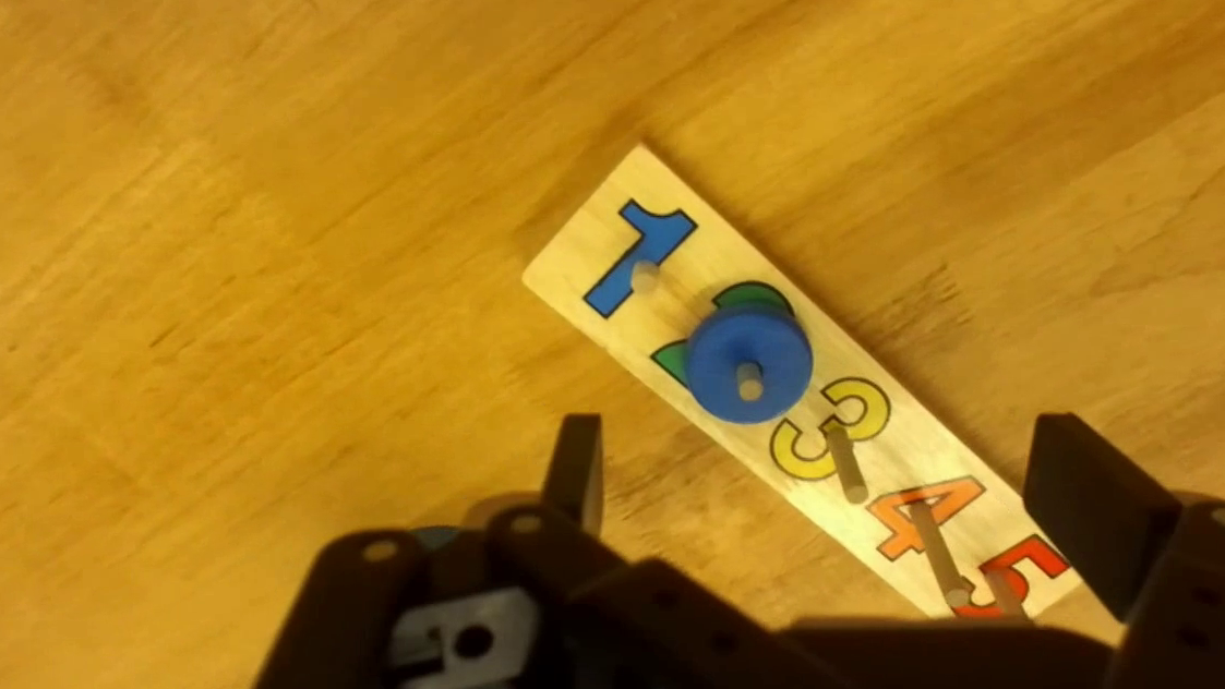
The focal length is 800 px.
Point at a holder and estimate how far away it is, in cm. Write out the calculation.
Pixel: (905, 450)
Edge pixels: (758, 476), (867, 352)
Span in the image = sqrt((867 - 758)^2 + (476 - 352)^2) = 165 px
Actual span ≈ 5.4 cm
Depth = focal length * actual span / span in the image = 800 * 5.4 / 165 = 26.2 cm
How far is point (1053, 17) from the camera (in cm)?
20.8
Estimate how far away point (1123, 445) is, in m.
0.263
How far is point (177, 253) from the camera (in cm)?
23.7
